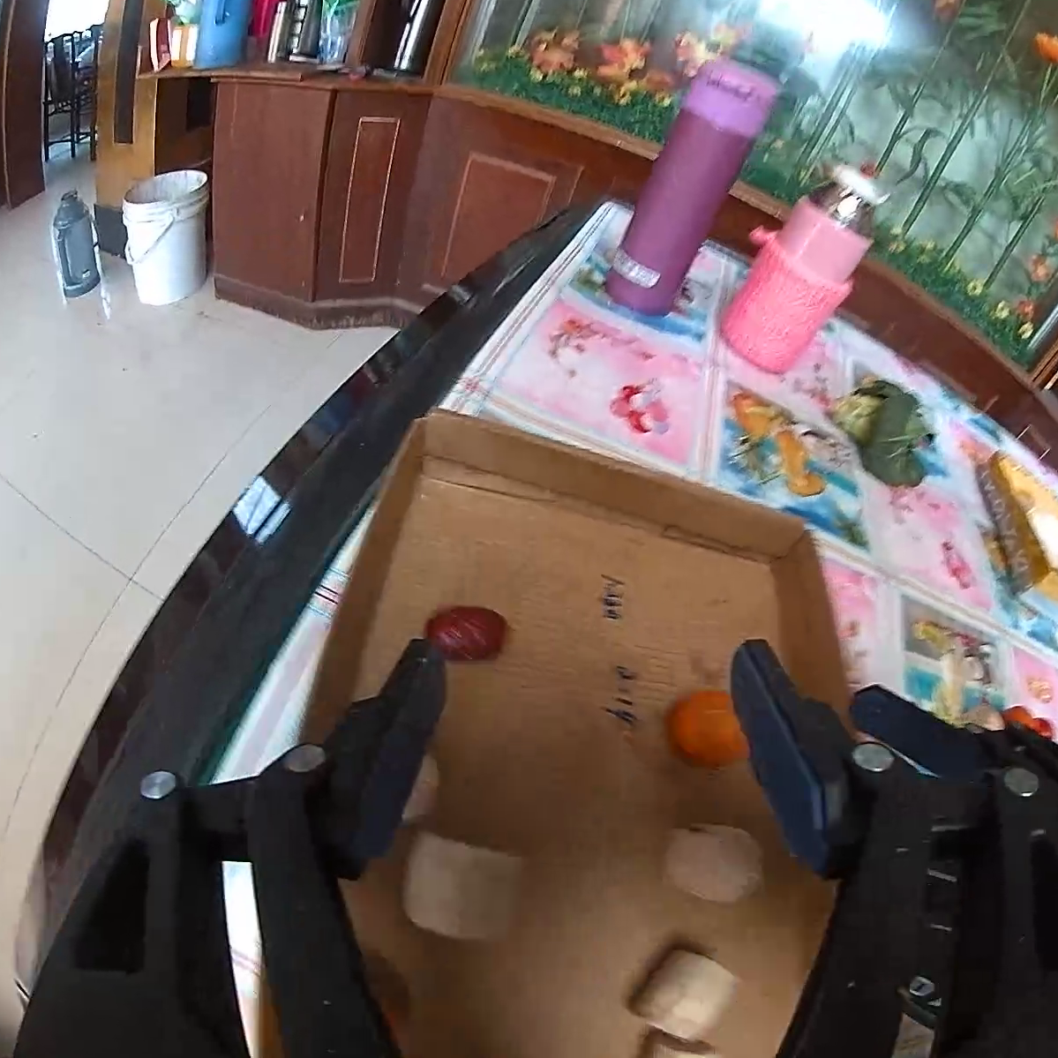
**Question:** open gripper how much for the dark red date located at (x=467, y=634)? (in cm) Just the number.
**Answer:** 2.0

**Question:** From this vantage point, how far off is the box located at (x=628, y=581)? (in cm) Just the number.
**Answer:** 25.0

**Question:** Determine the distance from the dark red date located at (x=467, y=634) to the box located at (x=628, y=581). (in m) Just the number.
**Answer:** 0.087

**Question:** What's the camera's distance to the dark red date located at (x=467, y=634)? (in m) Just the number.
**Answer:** 0.192

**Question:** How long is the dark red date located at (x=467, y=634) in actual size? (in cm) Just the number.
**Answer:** 3.0

